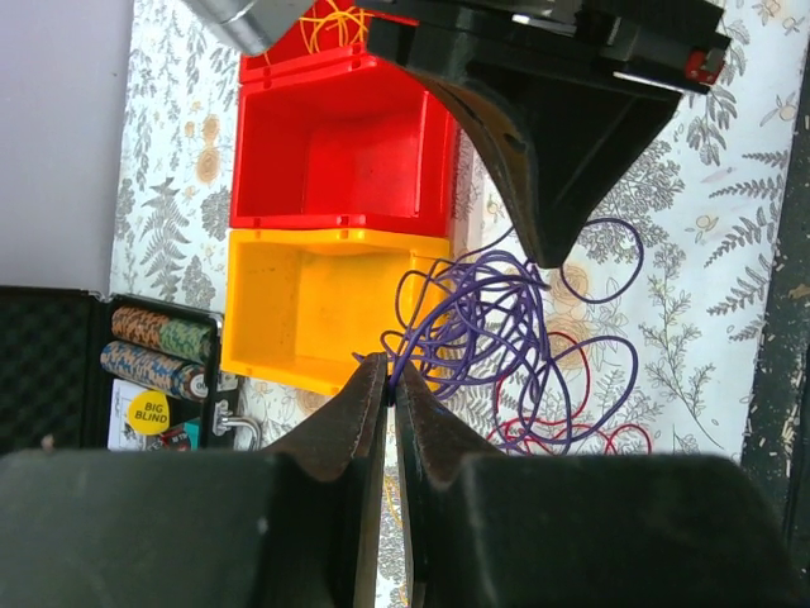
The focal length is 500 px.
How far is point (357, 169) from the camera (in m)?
0.44
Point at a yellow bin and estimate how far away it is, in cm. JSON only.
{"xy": [310, 291], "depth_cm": 46.8}
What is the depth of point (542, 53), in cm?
12.9
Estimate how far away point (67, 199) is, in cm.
60.2
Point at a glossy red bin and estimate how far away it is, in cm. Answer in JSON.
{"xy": [347, 145], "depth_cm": 44.8}
